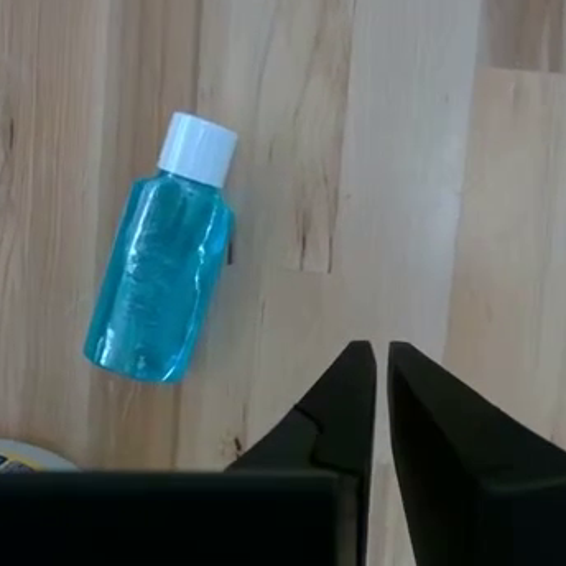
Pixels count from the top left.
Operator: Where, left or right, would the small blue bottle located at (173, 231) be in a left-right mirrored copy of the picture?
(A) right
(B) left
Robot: (A)
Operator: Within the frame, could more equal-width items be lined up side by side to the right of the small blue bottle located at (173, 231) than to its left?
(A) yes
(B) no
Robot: (A)
